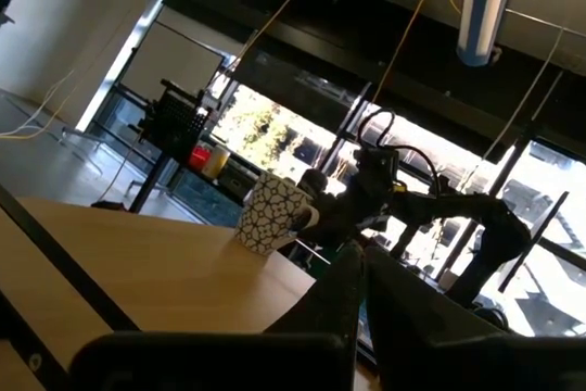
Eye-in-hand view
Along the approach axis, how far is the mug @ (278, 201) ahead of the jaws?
358 mm or so.
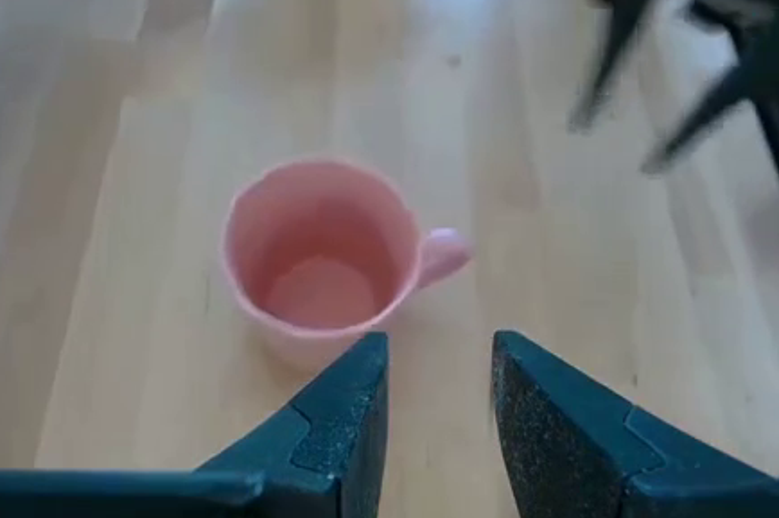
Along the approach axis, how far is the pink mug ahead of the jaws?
233 mm or so.
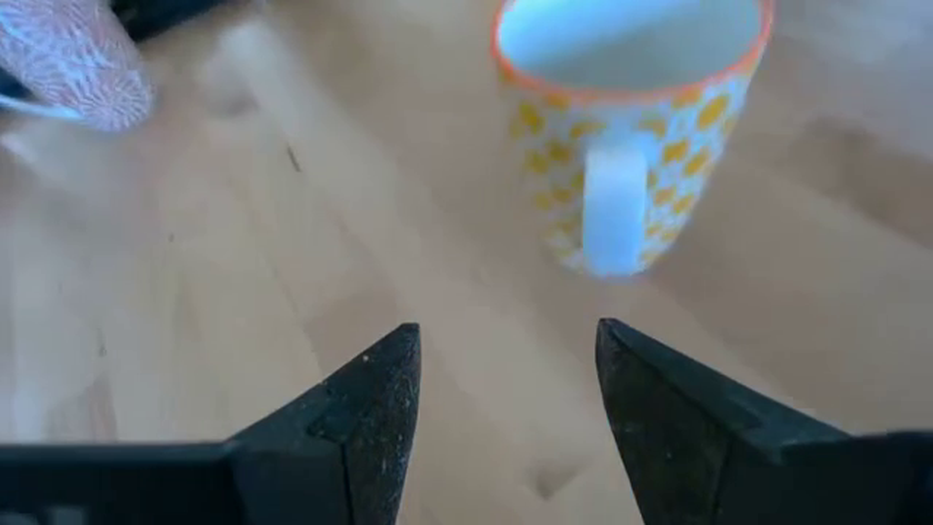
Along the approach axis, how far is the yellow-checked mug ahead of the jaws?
36 mm or so.
